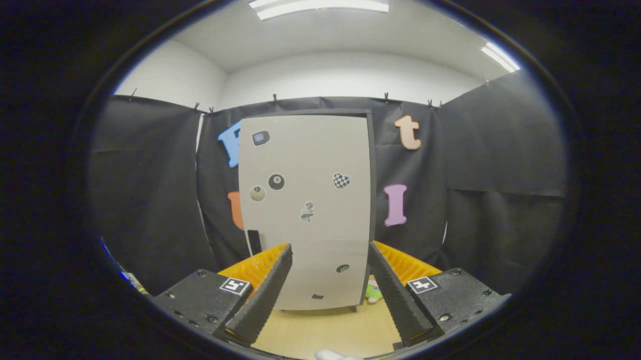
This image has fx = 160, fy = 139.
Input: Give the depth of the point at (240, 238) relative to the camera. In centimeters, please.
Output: 103.9 centimeters.
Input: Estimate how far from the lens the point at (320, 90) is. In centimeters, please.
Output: Somewhere near 104.0 centimeters.
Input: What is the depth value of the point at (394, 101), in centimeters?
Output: It's roughly 100.2 centimeters from the lens.
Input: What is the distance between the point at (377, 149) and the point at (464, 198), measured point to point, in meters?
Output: Roughly 0.758 meters.
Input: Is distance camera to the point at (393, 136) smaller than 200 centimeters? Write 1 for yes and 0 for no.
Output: 1
